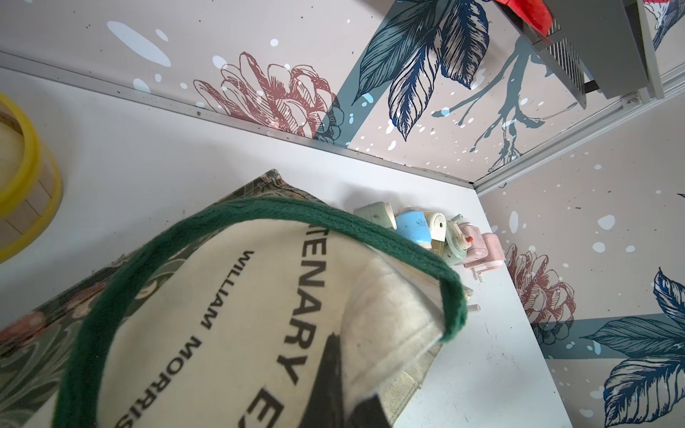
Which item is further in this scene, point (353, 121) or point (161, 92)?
point (353, 121)

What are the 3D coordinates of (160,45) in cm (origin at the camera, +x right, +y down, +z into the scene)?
(-23.6, -20.1, 31.3)

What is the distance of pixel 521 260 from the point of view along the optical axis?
2.454 feet

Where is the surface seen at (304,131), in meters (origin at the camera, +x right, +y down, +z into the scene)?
(-0.073, -0.149, 0.488)

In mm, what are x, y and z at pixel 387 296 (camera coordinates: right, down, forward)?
(18, 31, 92)

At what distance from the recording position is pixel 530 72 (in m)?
0.474

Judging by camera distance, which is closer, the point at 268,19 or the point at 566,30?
the point at 566,30

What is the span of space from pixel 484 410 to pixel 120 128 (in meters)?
0.711

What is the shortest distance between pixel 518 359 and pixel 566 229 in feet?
1.188

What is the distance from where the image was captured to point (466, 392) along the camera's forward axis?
433mm

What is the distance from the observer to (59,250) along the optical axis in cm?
22.9

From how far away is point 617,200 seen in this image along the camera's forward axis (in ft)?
1.930

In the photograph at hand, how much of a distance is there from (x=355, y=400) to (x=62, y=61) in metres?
0.481

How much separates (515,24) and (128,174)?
42.8 centimetres

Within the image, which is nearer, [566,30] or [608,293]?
[566,30]

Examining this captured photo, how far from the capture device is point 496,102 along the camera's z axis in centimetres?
53.2

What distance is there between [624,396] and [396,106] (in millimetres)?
815

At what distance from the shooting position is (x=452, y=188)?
0.724 meters

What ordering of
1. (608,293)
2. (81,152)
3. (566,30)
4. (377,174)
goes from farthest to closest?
(608,293)
(377,174)
(81,152)
(566,30)

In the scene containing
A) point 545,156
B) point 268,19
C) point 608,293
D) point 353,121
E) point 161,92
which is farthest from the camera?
point 545,156

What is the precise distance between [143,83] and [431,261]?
0.447m

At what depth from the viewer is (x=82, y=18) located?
0.274m

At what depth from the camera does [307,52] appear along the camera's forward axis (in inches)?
14.17
